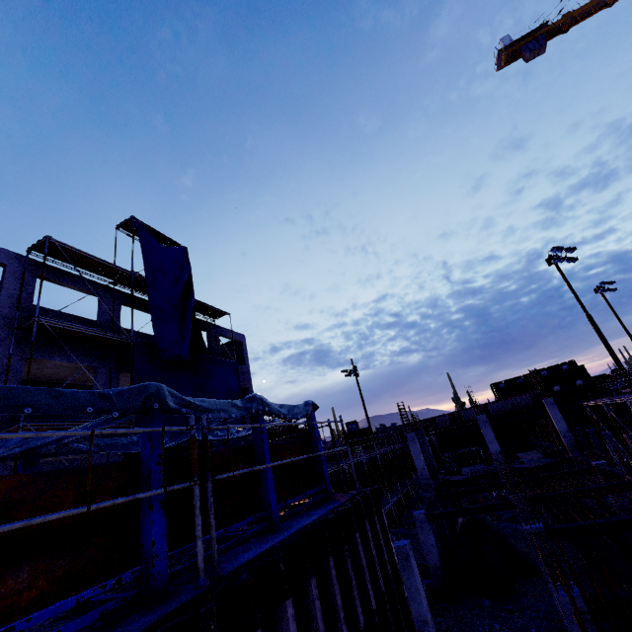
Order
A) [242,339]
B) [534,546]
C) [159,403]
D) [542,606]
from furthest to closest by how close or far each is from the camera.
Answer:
1. [242,339]
2. [542,606]
3. [534,546]
4. [159,403]

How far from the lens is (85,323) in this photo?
64.8ft

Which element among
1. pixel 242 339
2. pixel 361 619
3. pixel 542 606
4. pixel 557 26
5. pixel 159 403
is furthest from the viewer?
pixel 557 26

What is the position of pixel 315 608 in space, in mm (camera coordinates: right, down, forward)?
(-5, 3008, 3246)

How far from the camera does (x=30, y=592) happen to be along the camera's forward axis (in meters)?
2.17

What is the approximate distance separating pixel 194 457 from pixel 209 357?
709 inches

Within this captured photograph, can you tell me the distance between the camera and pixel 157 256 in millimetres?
18938

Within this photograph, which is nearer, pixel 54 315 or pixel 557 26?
pixel 54 315

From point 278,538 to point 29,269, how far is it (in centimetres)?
1701

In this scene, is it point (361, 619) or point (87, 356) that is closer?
point (361, 619)

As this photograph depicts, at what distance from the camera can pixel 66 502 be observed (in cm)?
244

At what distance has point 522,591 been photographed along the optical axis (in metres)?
15.1

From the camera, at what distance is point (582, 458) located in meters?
21.3

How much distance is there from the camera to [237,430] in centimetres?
704

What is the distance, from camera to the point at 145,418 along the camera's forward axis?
318cm

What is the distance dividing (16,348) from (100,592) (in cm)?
1481

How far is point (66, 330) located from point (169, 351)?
4486 millimetres

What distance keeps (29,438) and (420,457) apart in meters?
23.1

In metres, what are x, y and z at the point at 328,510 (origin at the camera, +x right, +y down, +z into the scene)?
(0.19, 2.95, 4.81)

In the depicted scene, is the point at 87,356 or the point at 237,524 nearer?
the point at 237,524

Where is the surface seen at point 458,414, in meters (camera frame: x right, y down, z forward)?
(22.69, 15.62, 50.25)

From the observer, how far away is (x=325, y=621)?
138 inches

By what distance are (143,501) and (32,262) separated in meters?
16.8
